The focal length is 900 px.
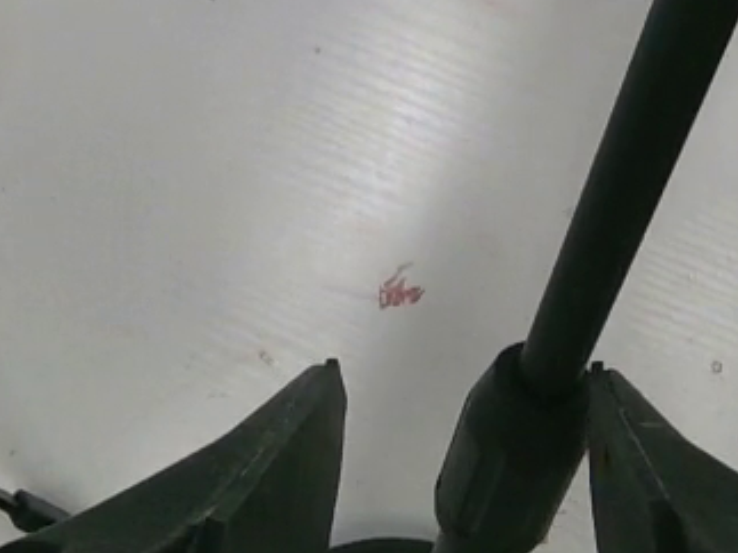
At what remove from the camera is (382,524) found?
0.298 metres

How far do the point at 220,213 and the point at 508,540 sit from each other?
0.188 meters

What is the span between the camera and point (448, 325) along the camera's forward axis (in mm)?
312

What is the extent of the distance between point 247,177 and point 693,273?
164mm

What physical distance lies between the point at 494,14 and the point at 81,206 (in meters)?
0.163

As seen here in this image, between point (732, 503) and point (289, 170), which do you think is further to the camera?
point (289, 170)

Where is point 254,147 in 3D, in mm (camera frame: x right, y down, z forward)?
(-39, -45, 323)

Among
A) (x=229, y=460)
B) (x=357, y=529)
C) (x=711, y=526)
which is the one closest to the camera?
(x=711, y=526)

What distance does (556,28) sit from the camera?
335 mm

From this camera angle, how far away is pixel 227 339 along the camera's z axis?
30.9 centimetres

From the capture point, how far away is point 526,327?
31.2cm

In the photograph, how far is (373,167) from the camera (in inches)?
12.69

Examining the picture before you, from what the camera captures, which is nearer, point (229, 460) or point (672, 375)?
point (229, 460)

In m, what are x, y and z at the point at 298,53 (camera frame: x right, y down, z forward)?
(-0.025, -0.080, 0.330)

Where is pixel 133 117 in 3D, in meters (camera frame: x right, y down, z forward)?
(-0.080, -0.055, 0.323)

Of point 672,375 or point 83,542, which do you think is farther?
point 672,375

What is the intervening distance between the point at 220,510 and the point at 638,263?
25.5cm

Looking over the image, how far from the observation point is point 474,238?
31.8 cm

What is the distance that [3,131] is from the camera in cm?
32.1

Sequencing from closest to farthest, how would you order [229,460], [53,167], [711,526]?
[711,526] < [229,460] < [53,167]

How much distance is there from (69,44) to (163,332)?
0.351 feet

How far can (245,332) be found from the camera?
1.016 feet

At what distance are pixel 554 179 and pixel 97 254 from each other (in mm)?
160
